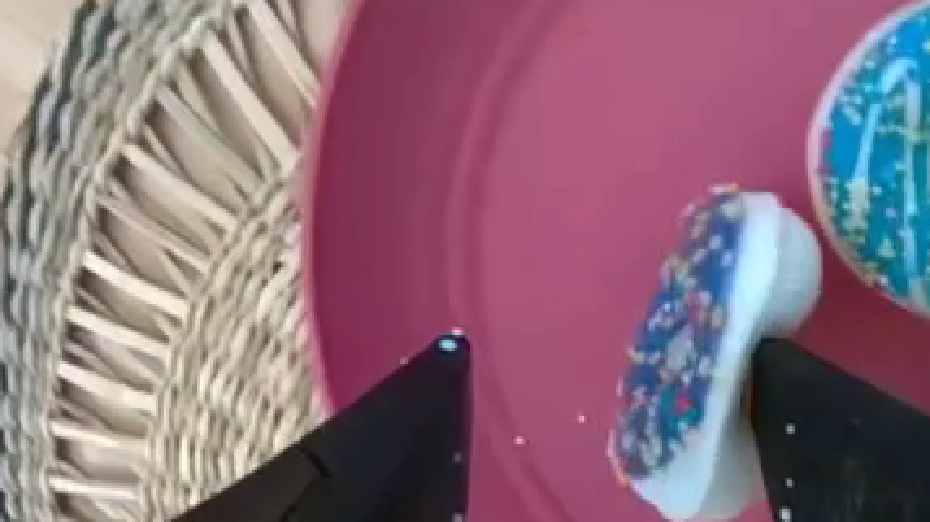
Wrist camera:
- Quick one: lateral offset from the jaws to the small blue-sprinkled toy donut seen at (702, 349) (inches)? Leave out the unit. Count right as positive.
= 0.5
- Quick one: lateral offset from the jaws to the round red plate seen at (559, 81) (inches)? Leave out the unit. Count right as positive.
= -0.2
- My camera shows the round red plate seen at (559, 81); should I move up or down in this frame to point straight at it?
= up
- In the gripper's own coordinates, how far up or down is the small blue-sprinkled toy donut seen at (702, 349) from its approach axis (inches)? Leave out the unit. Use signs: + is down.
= -0.2
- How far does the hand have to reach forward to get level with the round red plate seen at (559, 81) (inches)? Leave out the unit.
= 2.2
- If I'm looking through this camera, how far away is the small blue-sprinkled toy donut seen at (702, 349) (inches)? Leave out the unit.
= 4.4
